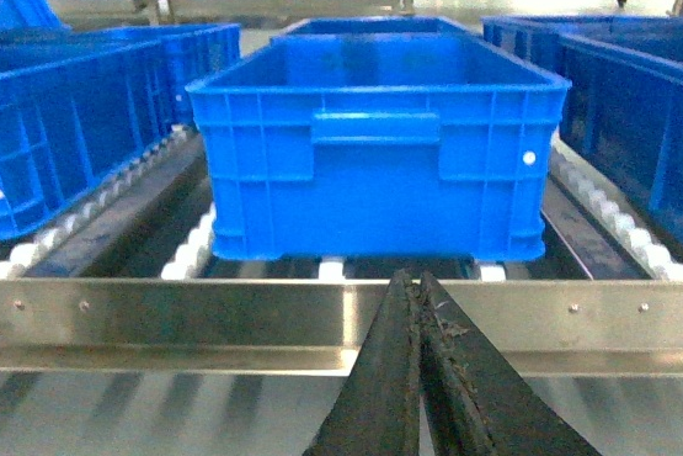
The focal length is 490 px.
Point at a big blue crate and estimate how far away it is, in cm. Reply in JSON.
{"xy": [379, 143], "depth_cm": 39.0}
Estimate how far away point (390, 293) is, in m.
0.091
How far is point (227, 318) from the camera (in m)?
0.409
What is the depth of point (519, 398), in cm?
6.6
